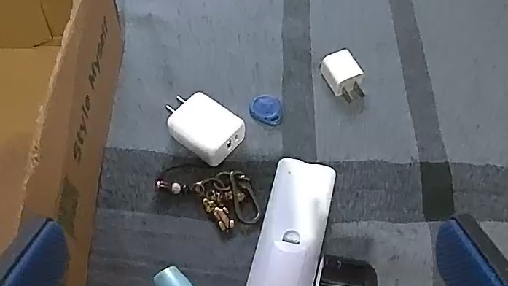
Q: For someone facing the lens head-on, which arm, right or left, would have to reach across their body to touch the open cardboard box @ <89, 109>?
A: left
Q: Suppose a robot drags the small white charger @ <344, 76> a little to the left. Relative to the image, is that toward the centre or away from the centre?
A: toward the centre
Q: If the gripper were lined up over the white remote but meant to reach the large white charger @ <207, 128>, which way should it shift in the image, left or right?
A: left
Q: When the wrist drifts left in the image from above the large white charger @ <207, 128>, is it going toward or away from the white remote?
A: away from
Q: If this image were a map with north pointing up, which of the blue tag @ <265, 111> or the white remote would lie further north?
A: the blue tag
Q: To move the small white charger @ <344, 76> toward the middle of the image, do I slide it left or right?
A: left
